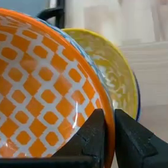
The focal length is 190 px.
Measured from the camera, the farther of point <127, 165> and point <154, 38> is point <154, 38>.
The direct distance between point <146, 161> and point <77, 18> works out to 481 millimeters.
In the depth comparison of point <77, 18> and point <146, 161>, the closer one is point <146, 161>.
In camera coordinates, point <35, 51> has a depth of 130 millimeters.
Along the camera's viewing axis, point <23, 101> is 148 millimeters out.
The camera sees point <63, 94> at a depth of 139 millimeters.
